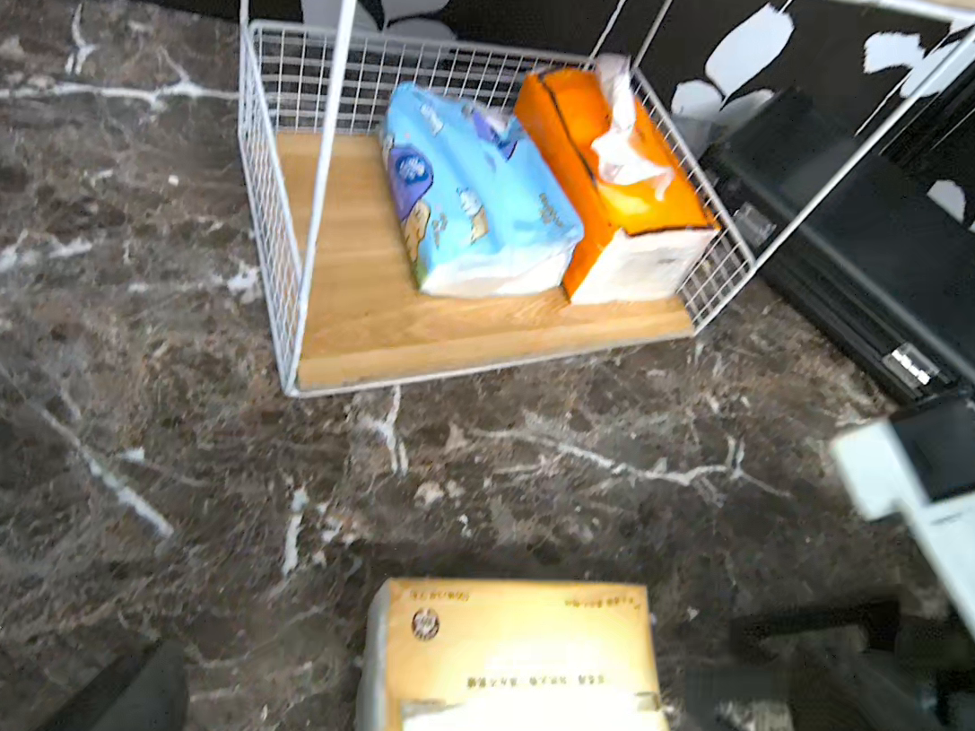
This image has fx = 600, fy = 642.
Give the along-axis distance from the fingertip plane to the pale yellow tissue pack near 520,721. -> 7.9 cm
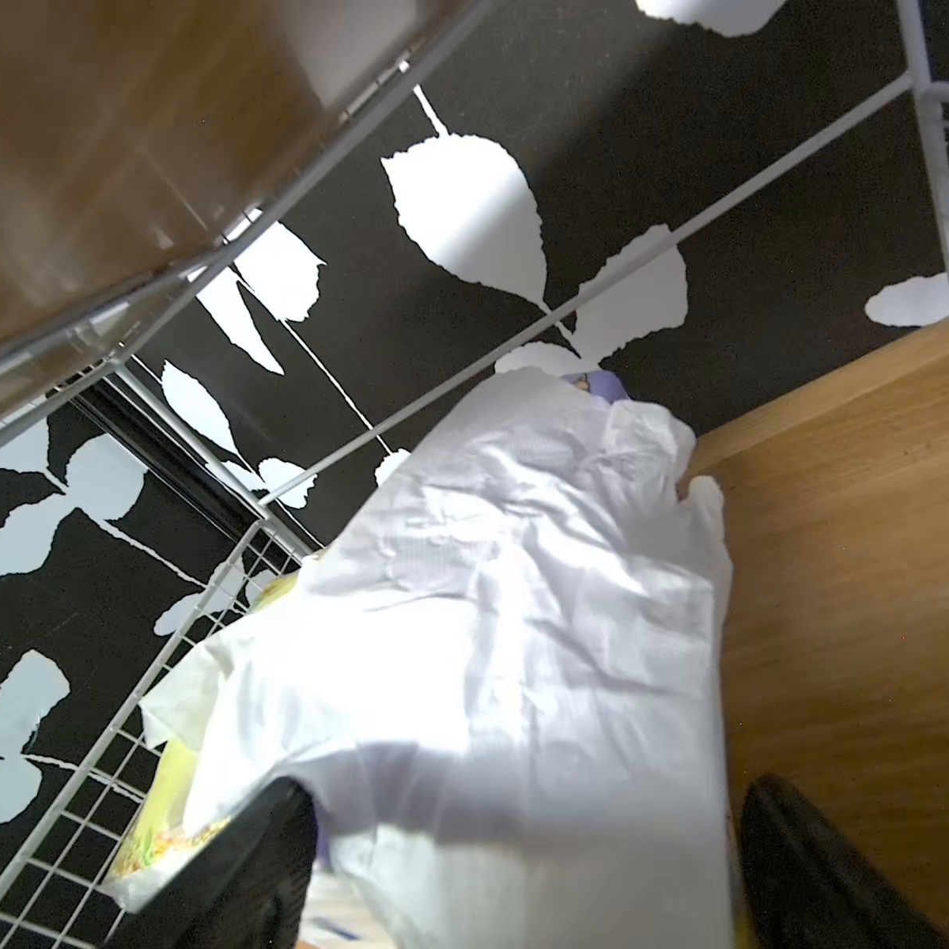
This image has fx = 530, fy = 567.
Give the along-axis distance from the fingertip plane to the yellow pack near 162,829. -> 3.5 cm
